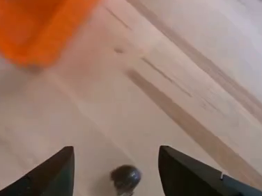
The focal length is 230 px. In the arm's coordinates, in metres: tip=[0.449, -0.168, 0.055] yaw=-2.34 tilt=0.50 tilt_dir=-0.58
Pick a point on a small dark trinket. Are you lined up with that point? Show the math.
Small dark trinket: at (125, 179)
Spot straight below the gripper: (120, 151)
Error right in the image ≈ 0.004 m
Error up in the image ≈ -0.020 m
Image right, in the arm's axes = (cos(yaw), sin(yaw)) = (cos(-2.34), sin(-2.34)) = (-0.696, -0.718)
Image up, in the arm's axes = (-sin(yaw), cos(yaw)) = (0.718, -0.696)
Move = error right · image right + error up · image up = 0.004 · (-0.696, -0.718) + (-0.020) · (0.718, -0.696) = (-0.017, 0.011) m
New position = tip + move = (0.449, -0.168) + (-0.017, 0.011) = (0.432, -0.157) m
Distance to move = √((-0.017)² + 0.011²) = 0.02025 m
Lined up (within 0.02 m)? 0.02025 ≥ 0.02, so no
